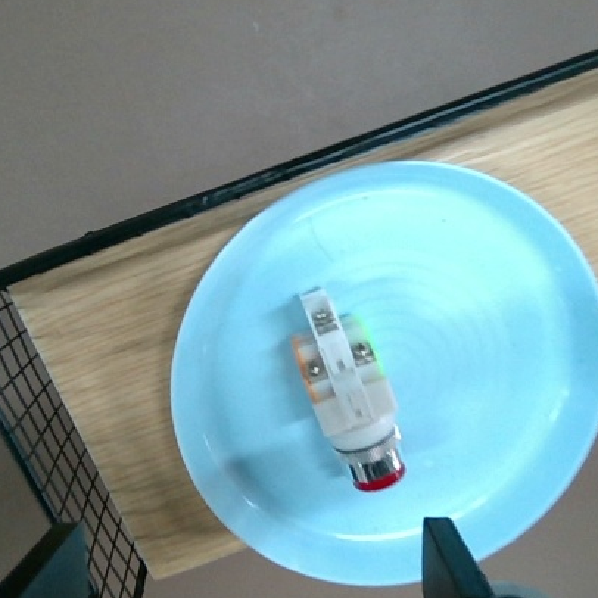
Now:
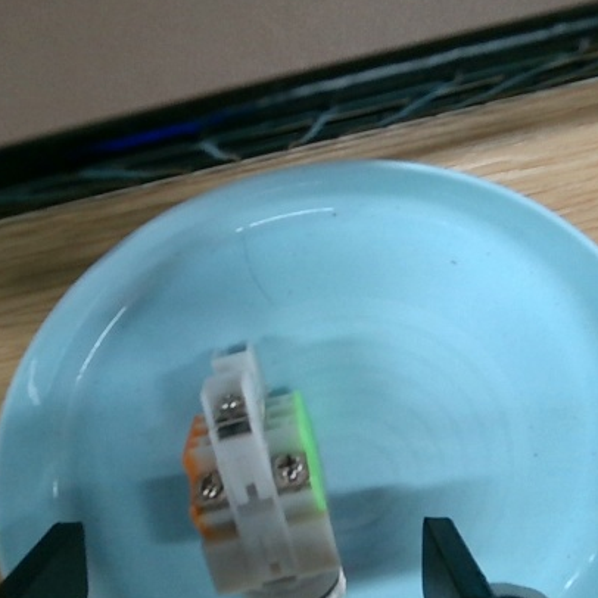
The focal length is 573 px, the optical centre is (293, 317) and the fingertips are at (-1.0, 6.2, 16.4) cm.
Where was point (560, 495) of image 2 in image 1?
[532, 371]
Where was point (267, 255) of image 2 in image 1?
[325, 229]
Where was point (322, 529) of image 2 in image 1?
[385, 387]
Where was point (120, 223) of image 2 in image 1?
[230, 219]
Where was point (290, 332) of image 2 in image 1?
[345, 277]
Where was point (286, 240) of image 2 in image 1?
[336, 218]
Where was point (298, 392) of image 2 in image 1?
[354, 315]
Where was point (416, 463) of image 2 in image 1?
[434, 356]
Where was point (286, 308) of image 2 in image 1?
[341, 262]
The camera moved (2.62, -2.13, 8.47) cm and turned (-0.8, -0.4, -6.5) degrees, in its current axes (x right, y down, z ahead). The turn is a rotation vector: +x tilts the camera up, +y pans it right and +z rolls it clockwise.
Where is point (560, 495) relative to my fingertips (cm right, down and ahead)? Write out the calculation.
Match in image 1: (532, 371)
Lens distortion: small
With the camera's turn undone = (532, 371) rotated by (0.8, 0.4, 6.5) degrees = (529, 390)
Shift in y = 390 - 495 = -105 px
Pixels from centre = 390 - 317 = 73 px
Depth = (focal length × move down - pixels from centre × move ahead) / shift = (573 × (-2.13) - 73 × 8.47) / (-105) = (-1220.49 - 618.31) / (-105) = -1838.8 / (-105) = 17.5 cm
Right of the camera = (x - centre x) × depth / focal length = (560 - 293) × 17.5 / 573 = 8.2 cm
Down from the camera = (y - centre y) × depth / focal length = (495 - 317) × 17.5 / 573 = 5.4 cm
From the fingertips = (right, down, depth) - fingertips = (8.2, 5.4, 17.5) - (-1.0, 6.2, 16.4) = (9.2, -0.8, 1.1) cm
Between the fingers? no
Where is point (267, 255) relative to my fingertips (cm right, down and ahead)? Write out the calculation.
Match in image 1: (325, 229)
Lens distortion: small
With the camera's turn undone = (325, 229) rotated by (0.8, 0.4, 6.5) degrees = (339, 225)
Shift in x = 339 - 267 = 72 px
Pixels from centre = 339 - 293 = 46 px
Depth = (focal length × move right - pixels from centre × move ahead) / shift = (573 × 2.62 - 46 × 8.47) / 72 = (1501.26 - 389.62) / 72 = 1111.64 / 72 = 15.4 cm
Right of the camera = (x - centre x) × depth / focal length = (267 - 293) × 15.4 / 573 = -0.7 cm
Down from the camera = (y - centre y) × depth / focal length = (255 - 317) × 15.4 / 573 = -1.7 cm
From the fingertips = (right, down, depth) - fingertips = (-0.7, -1.7, 15.4) - (-1.0, 6.2, 16.4) = (0.3, -7.9, -1.0) cm
Between the fingers? no
